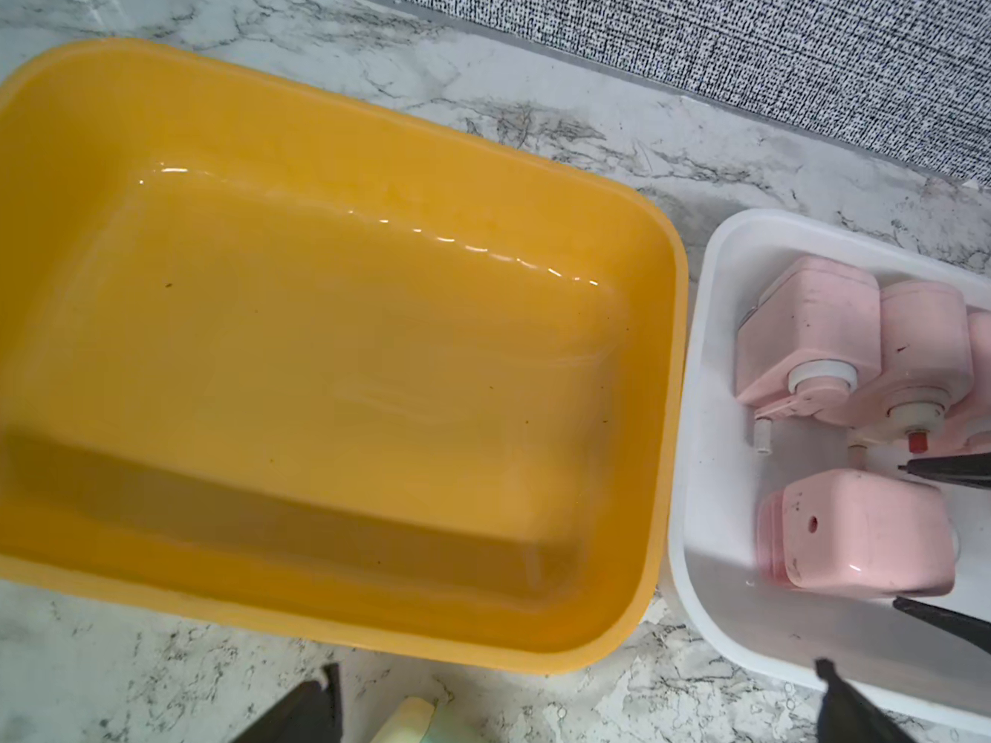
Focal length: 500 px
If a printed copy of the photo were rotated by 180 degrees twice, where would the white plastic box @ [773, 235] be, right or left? Right
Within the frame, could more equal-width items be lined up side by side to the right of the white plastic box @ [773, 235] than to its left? No
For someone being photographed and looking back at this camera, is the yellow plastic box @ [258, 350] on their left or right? Right
